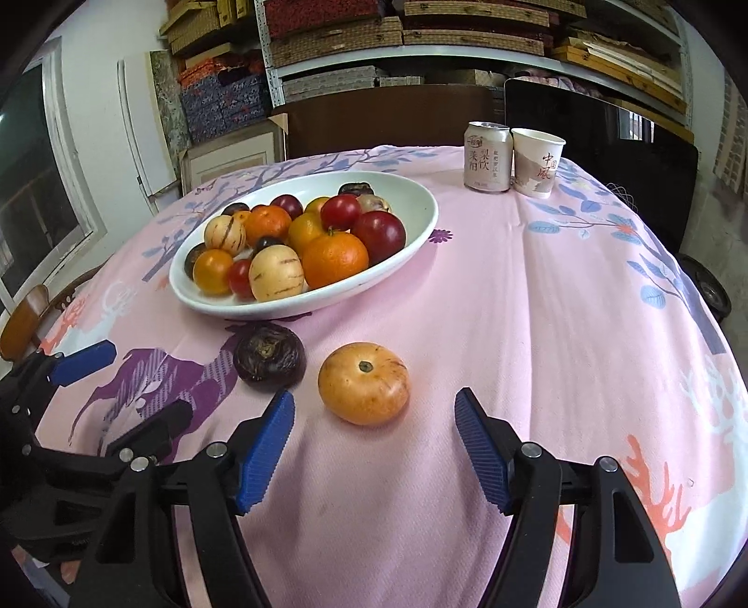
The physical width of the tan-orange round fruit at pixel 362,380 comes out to 4.3 cm.
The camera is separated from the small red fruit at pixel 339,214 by 20.2 cm.
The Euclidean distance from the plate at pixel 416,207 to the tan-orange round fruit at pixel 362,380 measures 18.7 cm.
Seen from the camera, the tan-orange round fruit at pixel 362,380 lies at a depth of 12.6 cm.
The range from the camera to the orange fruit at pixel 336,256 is 17.5 cm.
